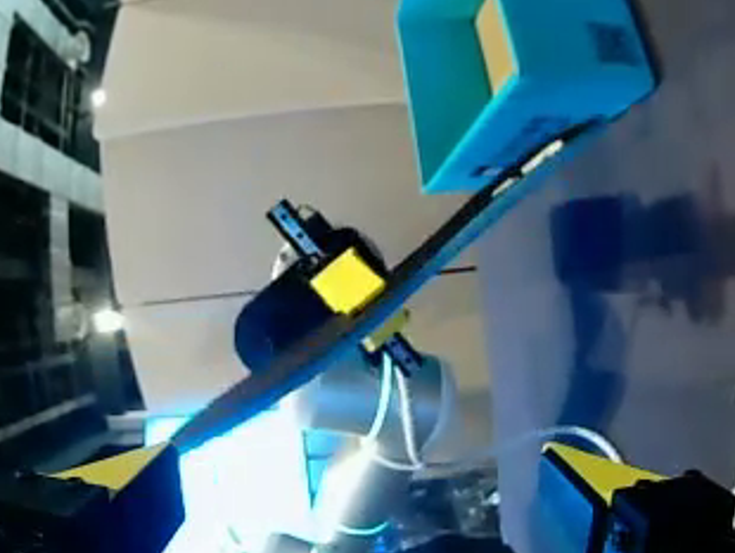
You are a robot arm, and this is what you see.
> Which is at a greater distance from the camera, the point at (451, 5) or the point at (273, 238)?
the point at (273, 238)
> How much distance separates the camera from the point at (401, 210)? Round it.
1.9 meters
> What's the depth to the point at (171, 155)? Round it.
1.7 meters
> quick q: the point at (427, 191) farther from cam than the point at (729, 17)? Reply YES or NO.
YES
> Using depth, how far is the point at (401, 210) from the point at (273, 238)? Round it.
0.5 meters
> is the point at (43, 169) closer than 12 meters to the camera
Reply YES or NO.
YES
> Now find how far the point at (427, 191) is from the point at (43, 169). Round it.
6.2 meters
